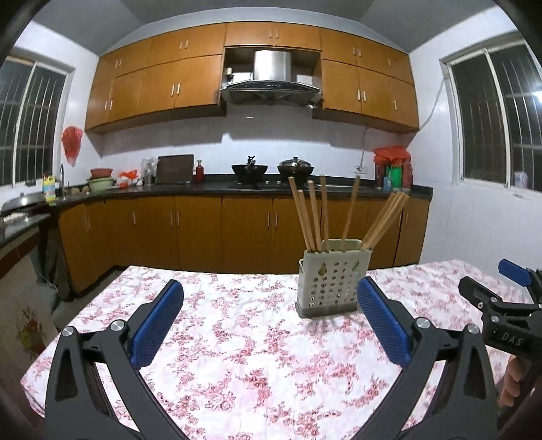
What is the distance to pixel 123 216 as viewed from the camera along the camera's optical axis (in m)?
1.511

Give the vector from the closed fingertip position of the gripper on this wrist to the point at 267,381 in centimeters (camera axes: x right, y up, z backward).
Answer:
(-0.3, -19.4, -10.1)

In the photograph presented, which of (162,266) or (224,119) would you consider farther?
(224,119)

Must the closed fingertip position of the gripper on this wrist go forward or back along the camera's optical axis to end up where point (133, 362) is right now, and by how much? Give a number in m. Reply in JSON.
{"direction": "back", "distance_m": 0.078}

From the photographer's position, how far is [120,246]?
156.6 centimetres

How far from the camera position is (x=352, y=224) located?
164.0cm

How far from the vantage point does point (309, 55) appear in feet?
5.146

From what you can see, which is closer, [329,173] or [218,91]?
[218,91]

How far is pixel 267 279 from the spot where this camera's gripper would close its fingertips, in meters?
0.423

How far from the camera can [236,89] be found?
148.9cm

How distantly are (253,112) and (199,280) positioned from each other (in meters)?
1.911

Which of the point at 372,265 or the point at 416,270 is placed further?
the point at 372,265

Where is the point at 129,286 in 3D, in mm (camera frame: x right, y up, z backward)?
(-358, -170, -424)

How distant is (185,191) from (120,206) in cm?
66.5

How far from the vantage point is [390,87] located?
1568mm

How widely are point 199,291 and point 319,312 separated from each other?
0.277 metres

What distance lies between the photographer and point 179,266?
1.644 meters

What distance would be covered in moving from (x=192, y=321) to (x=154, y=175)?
6.727ft

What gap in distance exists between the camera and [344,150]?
6.793 ft

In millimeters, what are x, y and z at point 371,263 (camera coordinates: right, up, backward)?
(933, -398, -1737)

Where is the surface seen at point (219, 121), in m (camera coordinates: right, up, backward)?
(-0.528, 1.017, -1.944)

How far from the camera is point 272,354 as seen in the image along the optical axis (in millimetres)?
285

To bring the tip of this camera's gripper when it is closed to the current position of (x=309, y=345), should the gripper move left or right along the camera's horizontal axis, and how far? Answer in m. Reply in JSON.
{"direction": "right", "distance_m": 0.066}

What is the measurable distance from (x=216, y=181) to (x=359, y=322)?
1.935m

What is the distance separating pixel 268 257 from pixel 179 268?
780 mm
